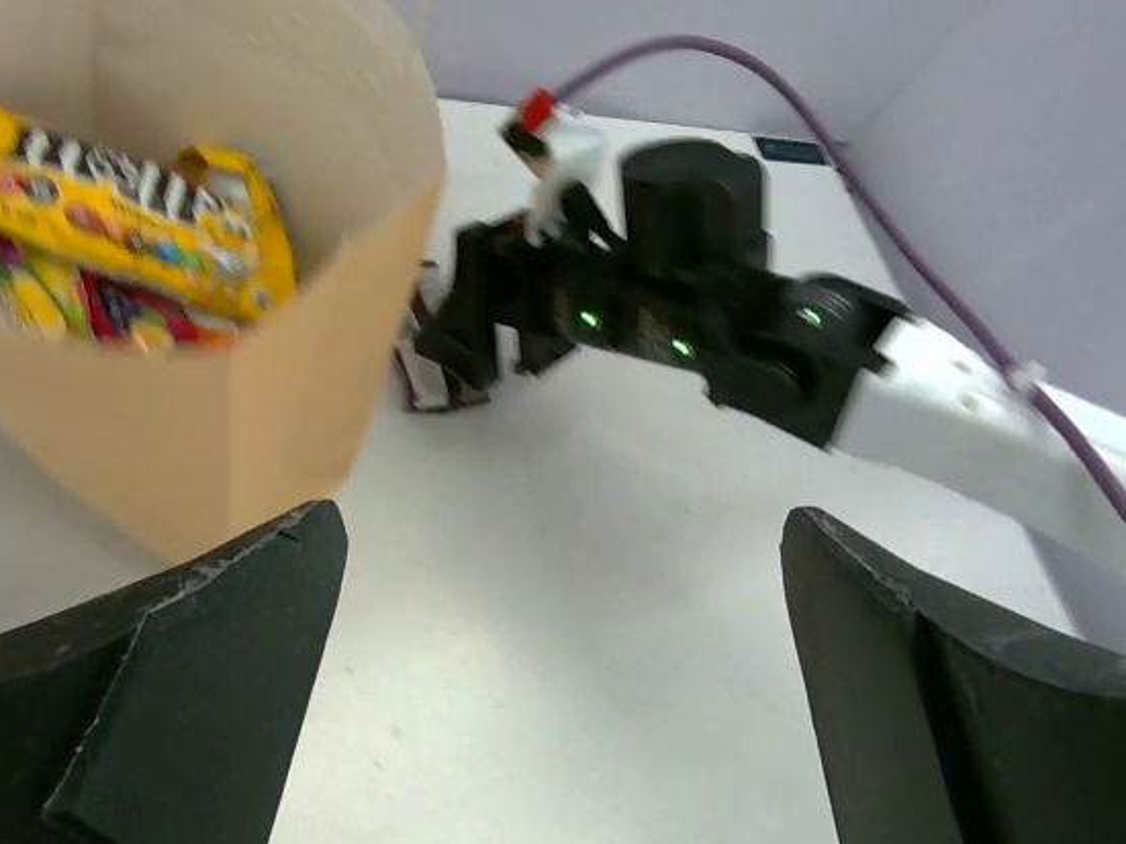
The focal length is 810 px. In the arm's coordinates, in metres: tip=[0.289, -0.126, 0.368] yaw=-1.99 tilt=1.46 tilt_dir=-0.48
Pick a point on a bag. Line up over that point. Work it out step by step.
Bag: pixel (150, 45)
Spot straight below the gripper: (265, 785)
Error right in the image: about -0.140 m
Error up in the image: about 0.277 m
Image right, in the arm's axes = (cos(yaw), sin(yaw)) = (cos(-1.99), sin(-1.99)) = (-0.407, -0.913)
Image up, in the arm's axes = (-sin(yaw), cos(yaw)) = (0.913, -0.407)
Move = error right * image right + error up * image up = -0.140 * (-0.407, -0.913) + 0.277 * (0.913, -0.407) = (0.310, 0.015) m
Target = tip + move = (0.289, -0.126) + (0.310, 0.015) = (0.599, -0.111) m
Distance to move = sqrt(0.310^2 + 0.015^2) = 0.310 m
Lined up already (within 0.02 m)? 0.310 >= 0.02, so no
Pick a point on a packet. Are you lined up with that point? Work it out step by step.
Packet: pixel (123, 215)
Spot straight below the gripper: (265, 785)
Error right in the image: about -0.123 m
Error up in the image: about 0.180 m
Image right, in the arm's axes = (cos(yaw), sin(yaw)) = (cos(-1.99), sin(-1.99)) = (-0.407, -0.913)
Image up, in the arm's axes = (-sin(yaw), cos(yaw)) = (0.913, -0.407)
Move = error right * image right + error up * image up = -0.123 * (-0.407, -0.913) + 0.180 * (0.913, -0.407) = (0.214, 0.039) m
Target = tip + move = (0.289, -0.126) + (0.214, 0.039) = (0.503, -0.087) m
Distance to move = sqrt(0.214^2 + 0.039^2) = 0.218 m
Lined up (within 0.02 m)? 0.218 >= 0.02, so no
